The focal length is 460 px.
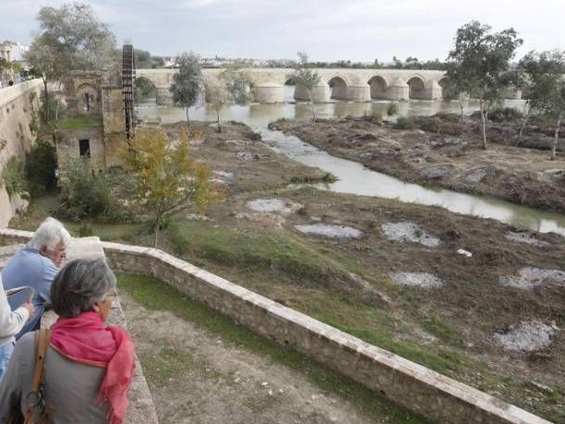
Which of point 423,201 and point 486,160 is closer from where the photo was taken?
point 423,201

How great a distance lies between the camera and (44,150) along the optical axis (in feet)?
65.0

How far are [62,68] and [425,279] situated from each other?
26883mm

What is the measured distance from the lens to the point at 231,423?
439cm

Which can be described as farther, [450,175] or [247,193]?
[450,175]

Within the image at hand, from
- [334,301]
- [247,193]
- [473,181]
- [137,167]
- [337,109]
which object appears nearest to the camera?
[334,301]

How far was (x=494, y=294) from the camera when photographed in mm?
10324

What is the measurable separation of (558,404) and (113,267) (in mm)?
6979

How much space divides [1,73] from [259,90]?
116 feet

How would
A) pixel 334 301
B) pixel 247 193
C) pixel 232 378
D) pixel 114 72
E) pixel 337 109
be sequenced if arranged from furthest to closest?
pixel 337 109, pixel 114 72, pixel 247 193, pixel 334 301, pixel 232 378

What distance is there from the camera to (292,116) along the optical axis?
51528 mm

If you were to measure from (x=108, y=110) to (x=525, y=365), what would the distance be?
17.8m

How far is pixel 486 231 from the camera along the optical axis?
1478 centimetres

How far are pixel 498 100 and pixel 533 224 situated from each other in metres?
15.8

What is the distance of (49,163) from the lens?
63.8 feet

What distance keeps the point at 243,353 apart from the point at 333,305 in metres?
3.61

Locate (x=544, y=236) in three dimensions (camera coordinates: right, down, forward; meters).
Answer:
(8.13, 0.75, 14.78)

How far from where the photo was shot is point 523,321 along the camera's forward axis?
30.0ft

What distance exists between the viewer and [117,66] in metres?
30.8

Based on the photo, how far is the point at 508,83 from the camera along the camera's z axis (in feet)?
96.7

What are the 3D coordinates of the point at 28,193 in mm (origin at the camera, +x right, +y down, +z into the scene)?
(-9674, -704, 16700)

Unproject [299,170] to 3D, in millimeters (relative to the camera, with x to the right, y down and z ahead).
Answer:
(852, -2140, 23599)

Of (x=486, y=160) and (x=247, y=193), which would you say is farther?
(x=486, y=160)
